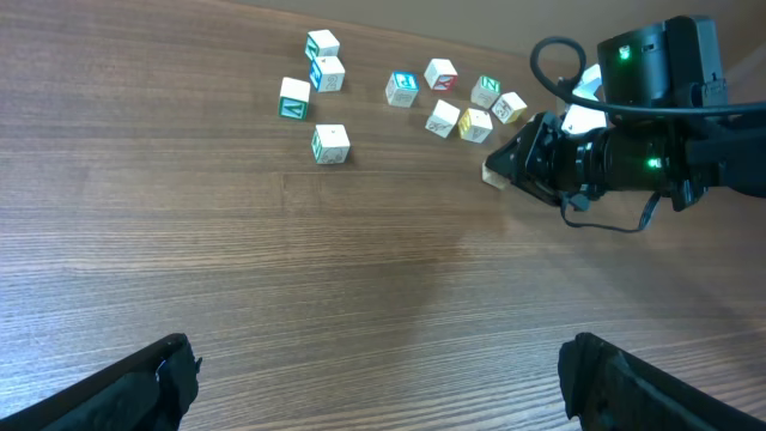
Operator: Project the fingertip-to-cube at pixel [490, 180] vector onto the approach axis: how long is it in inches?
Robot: 15
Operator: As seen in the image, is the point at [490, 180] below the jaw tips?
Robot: no
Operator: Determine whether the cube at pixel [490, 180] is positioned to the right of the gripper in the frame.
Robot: yes
